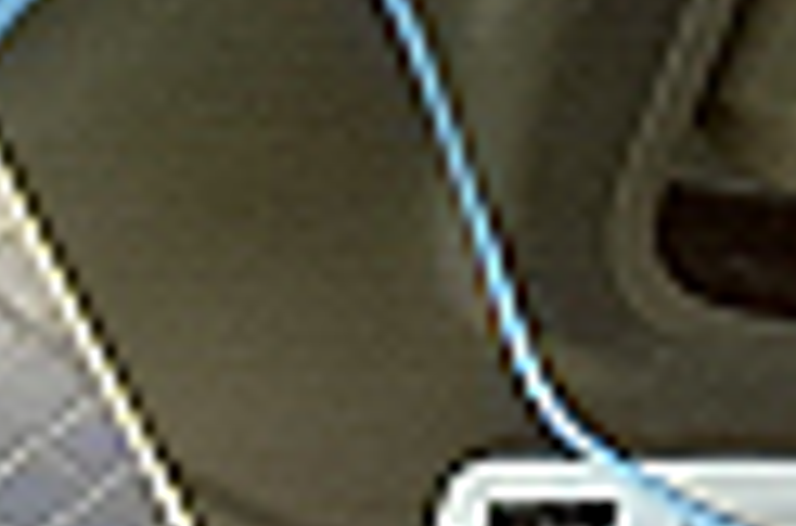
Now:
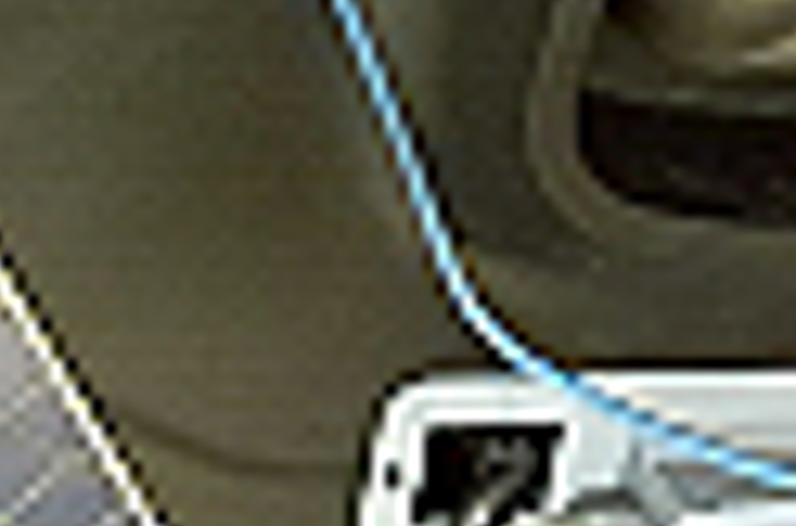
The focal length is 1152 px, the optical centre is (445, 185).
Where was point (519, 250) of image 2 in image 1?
[589, 340]
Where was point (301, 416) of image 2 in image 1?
[367, 490]
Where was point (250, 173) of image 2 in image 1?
[337, 258]
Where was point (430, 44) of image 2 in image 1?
[517, 140]
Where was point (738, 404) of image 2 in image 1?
[789, 492]
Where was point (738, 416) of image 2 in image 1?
[788, 503]
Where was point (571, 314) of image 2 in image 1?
[633, 401]
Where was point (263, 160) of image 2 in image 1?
[350, 246]
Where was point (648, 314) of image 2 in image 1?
[707, 401]
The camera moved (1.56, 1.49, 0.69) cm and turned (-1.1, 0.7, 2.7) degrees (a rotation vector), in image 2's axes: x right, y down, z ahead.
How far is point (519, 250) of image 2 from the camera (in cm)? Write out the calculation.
In image 1: (589, 340)
Lens distortion: small
With the camera's turn undone = (589, 340) rotated by (1.1, -0.7, -2.7) degrees = (581, 311)
Shift in x = 581 - 519 = 62 px
Pixels from centre = 581 - 445 = 136 px
Depth = (focal length * move right - pixels from centre * move ahead) / shift = (1152 * 1.56 - 136 * 0.69) / 62 = (1797.12 - 93.84) / 62 = 1703.28 / 62 = 27.5 cm
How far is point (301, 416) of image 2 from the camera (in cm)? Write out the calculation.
In image 1: (367, 490)
Lens distortion: small
With the camera's turn undone = (367, 490) rotated by (1.1, -0.7, -2.7) degrees = (367, 470)
Shift in x = 367 - 301 = 66 px
Pixels from centre = 367 - 445 = -78 px
Depth = (focal length * move right - pixels from centre * move ahead) / shift = (1152 * 1.56 - (-78) * 0.69) / 66 = (1797.12 - (-53.82)) / 66 = 1850.94 / 66 = 28.0 cm
